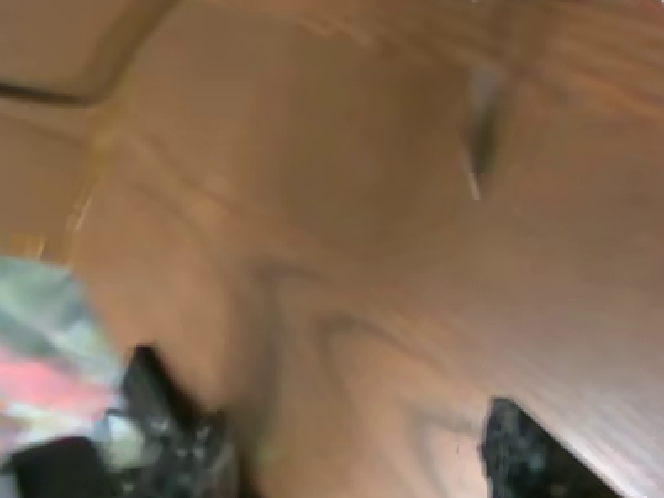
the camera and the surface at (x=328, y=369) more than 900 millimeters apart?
no
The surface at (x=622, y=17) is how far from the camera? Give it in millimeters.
303 millimeters
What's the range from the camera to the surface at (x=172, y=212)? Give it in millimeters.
654 millimeters
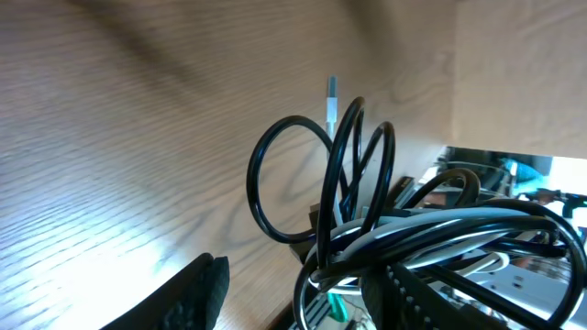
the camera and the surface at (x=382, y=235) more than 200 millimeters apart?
no
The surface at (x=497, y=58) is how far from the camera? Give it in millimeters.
752 millimeters
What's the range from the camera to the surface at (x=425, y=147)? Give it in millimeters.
746 millimeters
